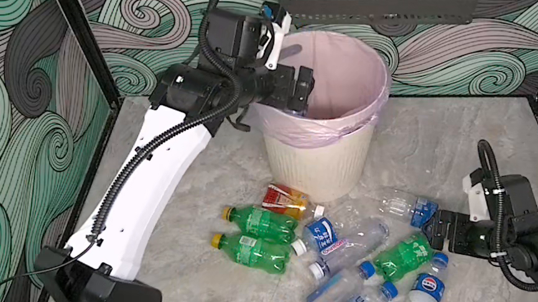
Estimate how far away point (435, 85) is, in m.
1.247
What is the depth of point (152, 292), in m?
0.495
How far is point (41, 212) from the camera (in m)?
0.950
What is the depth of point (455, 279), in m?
0.910
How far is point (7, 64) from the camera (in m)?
0.844
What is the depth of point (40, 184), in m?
0.948
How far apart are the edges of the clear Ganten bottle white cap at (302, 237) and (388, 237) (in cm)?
17.9
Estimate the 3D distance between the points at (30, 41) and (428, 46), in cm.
90.3
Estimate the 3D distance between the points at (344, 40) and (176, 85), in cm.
51.2
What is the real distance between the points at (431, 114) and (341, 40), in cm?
39.2
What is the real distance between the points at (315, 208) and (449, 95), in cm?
54.6
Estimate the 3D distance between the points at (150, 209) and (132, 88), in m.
0.871
